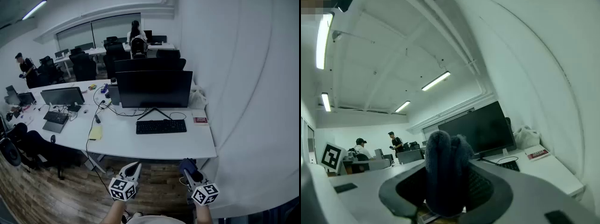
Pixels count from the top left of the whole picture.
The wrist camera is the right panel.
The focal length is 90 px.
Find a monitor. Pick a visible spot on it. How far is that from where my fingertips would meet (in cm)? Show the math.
Where the fingertips would meet: at (442, 156), depth ≈ 10.7 cm
Monitor: at (480, 129), depth ≈ 69.6 cm
Forward = object depth − fingertip depth = 69.6 − 10.7 = 58.9 cm
Right of the fingertips ≈ 27.6 cm
Down from the fingertips ≈ 7.2 cm
Straight-line distance = √(forward² + right² + down²) = √(58.9² + 27.6² + 7.2²) = 65.4 cm
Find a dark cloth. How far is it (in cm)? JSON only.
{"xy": [445, 161], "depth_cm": 7.9}
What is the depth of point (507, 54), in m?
0.603
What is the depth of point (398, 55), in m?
2.016
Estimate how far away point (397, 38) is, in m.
1.642
